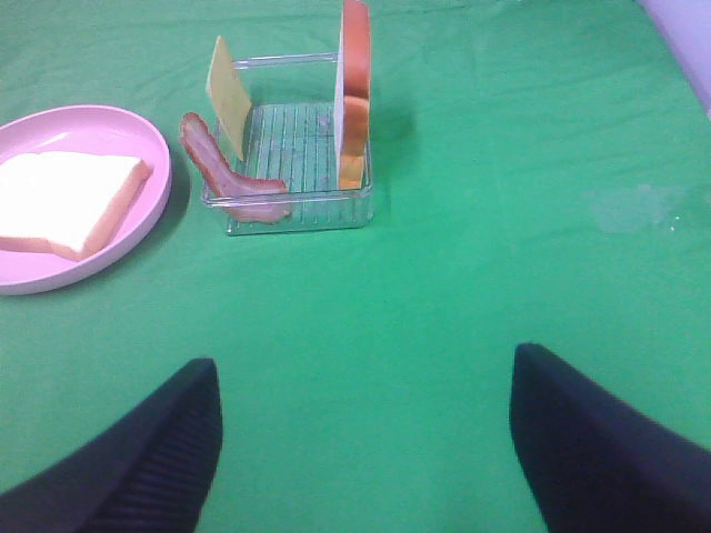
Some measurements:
What's the camera's distance to the point at (171, 178)? 477 mm.
depth of the point at (640, 126) 521 mm.
Depth estimate for the point at (422, 16), please. 660 mm.
How far back from the lens is the point at (101, 283)? 441 mm.
What is the direct line distance between the point at (101, 283) and the point at (422, 16)? 466 mm.
From the camera, how far is the point at (247, 463)? 347 mm.
